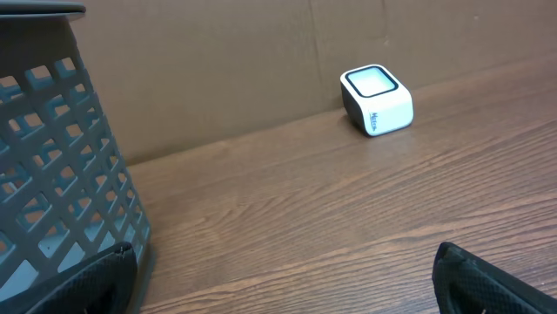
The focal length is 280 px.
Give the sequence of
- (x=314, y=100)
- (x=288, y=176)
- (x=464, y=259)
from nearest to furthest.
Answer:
(x=464, y=259) → (x=288, y=176) → (x=314, y=100)

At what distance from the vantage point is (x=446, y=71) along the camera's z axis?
635 mm

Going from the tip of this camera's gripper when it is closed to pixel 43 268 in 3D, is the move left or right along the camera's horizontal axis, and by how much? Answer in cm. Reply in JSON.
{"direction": "left", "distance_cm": 15.1}

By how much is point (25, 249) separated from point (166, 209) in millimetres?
277

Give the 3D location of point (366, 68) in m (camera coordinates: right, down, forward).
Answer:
(0.163, -0.170, 0.535)

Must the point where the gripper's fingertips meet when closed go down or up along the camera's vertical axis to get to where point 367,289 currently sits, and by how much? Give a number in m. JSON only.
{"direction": "down", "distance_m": 0.087}

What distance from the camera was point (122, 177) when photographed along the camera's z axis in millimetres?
573

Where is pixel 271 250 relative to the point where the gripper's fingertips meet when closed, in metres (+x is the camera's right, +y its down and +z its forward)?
(-0.009, 0.072, 0.229)

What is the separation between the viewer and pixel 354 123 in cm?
54.2

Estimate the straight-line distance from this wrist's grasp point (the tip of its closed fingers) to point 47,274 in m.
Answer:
0.18

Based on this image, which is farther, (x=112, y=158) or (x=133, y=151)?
(x=133, y=151)

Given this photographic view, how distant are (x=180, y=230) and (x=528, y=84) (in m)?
0.68

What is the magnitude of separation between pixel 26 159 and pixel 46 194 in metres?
0.03

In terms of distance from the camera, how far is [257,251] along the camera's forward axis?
328mm

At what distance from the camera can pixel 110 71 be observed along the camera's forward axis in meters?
0.56

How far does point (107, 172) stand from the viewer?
0.877ft

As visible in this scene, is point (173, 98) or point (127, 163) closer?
point (173, 98)

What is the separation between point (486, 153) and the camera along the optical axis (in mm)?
388

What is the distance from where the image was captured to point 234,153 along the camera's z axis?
561 millimetres

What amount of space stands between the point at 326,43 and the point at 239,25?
177 mm

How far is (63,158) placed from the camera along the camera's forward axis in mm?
209

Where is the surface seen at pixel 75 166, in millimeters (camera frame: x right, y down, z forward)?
(-163, 6, 222)

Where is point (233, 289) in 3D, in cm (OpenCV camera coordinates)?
(-4.9, 13.5, 29.1)

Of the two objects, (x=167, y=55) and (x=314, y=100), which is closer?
(x=167, y=55)

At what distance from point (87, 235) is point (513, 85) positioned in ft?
2.34

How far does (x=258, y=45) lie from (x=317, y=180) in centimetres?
31.0

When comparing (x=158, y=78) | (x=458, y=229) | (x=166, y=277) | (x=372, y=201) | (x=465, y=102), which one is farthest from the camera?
(x=158, y=78)
